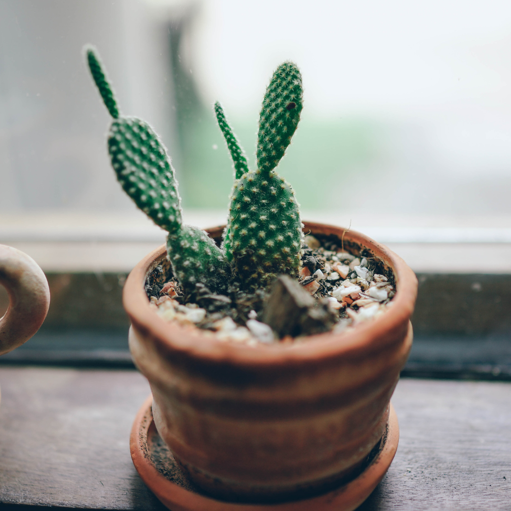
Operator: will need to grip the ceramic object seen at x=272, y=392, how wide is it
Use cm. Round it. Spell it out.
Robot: Ten centimetres.
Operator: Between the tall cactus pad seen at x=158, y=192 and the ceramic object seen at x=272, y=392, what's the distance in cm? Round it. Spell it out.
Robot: Nine centimetres.
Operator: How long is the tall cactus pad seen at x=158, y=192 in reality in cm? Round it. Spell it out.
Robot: Eleven centimetres.
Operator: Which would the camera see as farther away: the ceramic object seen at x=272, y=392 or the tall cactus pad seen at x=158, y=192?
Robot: The tall cactus pad.
